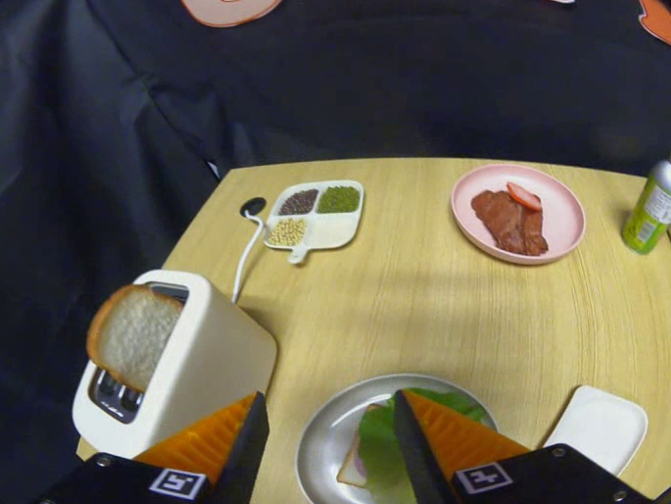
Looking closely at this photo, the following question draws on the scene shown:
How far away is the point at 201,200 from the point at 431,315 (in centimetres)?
86.5

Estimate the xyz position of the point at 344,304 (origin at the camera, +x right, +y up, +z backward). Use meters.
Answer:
(0.012, -0.079, -0.416)

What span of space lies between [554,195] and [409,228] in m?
0.261

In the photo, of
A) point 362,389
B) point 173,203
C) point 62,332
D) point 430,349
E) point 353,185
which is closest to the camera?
point 362,389

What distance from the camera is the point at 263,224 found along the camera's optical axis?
57.1 centimetres

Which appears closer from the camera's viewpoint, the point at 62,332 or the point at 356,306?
the point at 356,306

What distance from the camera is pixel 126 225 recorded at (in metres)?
0.830

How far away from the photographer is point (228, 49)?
58.4cm

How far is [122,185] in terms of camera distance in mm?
778

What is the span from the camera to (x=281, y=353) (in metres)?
0.386

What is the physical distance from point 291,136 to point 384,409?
777 mm

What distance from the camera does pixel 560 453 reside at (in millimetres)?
59

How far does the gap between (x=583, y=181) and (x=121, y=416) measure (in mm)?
761

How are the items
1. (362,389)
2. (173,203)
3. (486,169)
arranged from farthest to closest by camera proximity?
(173,203), (486,169), (362,389)

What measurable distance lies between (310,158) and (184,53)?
50.3 centimetres

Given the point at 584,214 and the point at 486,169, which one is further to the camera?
the point at 486,169

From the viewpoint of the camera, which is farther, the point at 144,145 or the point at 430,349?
the point at 144,145

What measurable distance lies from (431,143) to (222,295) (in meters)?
0.586

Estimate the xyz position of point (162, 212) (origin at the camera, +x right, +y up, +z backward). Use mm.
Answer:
(-537, 148, -892)

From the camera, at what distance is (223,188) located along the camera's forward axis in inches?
28.17

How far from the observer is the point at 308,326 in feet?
1.332

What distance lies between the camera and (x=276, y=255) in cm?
51.0

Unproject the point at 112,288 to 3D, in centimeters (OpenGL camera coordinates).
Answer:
(-67.9, -11.9, -80.3)
